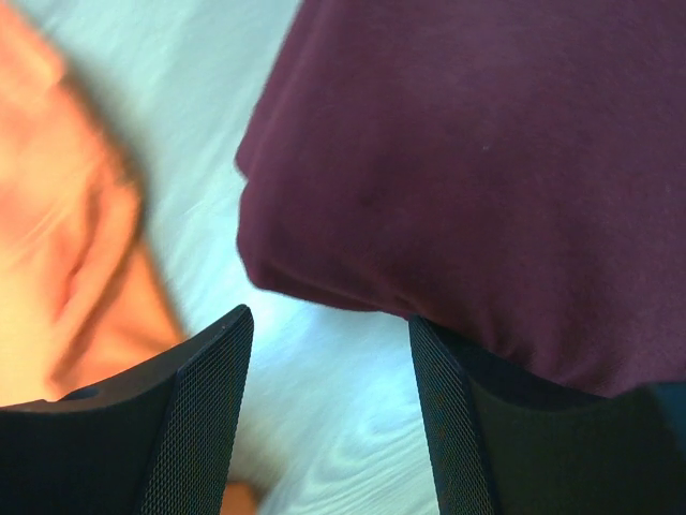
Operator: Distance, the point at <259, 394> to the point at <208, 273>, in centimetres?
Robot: Around 6.1cm.
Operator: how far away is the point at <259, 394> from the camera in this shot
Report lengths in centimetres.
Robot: Around 19.4cm.
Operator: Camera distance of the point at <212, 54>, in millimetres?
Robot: Around 154mm.
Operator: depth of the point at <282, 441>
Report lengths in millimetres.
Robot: Around 198mm.
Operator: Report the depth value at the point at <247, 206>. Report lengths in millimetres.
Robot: Around 154mm.
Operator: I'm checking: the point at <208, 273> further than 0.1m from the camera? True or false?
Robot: True.
